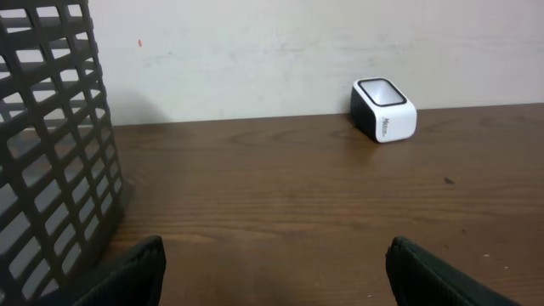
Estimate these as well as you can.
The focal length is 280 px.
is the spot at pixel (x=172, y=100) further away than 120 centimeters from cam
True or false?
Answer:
False
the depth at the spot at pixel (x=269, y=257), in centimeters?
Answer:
29.8
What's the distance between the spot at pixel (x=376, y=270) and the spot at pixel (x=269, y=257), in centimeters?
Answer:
11.2
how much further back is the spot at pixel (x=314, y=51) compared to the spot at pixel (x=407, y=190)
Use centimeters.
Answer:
17.0
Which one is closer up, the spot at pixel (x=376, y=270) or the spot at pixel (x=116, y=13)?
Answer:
spot at pixel (x=376, y=270)
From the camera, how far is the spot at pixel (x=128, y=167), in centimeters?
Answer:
46.2
